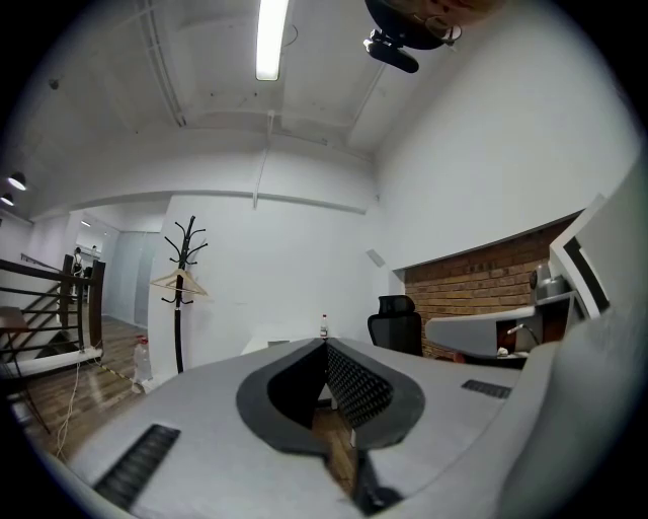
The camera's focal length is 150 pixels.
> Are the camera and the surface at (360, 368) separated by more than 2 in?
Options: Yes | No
Yes
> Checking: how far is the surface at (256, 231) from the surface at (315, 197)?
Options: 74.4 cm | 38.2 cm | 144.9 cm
74.4 cm
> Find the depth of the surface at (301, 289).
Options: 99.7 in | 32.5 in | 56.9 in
56.9 in
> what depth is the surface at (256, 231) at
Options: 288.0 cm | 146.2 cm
146.2 cm
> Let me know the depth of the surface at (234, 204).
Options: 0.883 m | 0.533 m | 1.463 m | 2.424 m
1.463 m
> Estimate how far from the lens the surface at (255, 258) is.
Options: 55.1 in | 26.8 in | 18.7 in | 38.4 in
55.1 in
